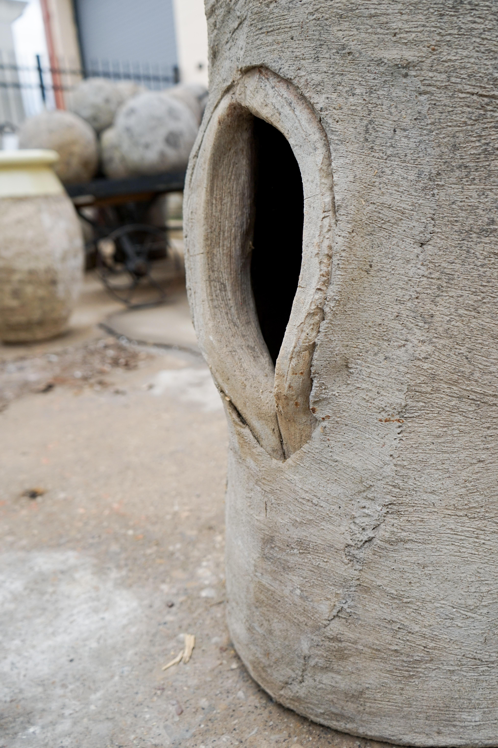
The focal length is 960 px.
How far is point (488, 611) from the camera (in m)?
2.016
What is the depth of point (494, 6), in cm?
189.1
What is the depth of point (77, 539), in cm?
248.0
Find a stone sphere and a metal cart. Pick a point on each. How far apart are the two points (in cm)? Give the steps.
Stone sphere: at (155, 133), depth: about 413.8 cm
Metal cart: at (125, 230), depth: about 405.3 cm
Offset across the image: about 44.8 cm
Depth offset = 413.8 - 405.3 = 8.5 cm
Distance = sqrt(offset across the image^2 + depth offset^2) = sqrt(44.8^2 + 8.5^2) = 45.6 cm
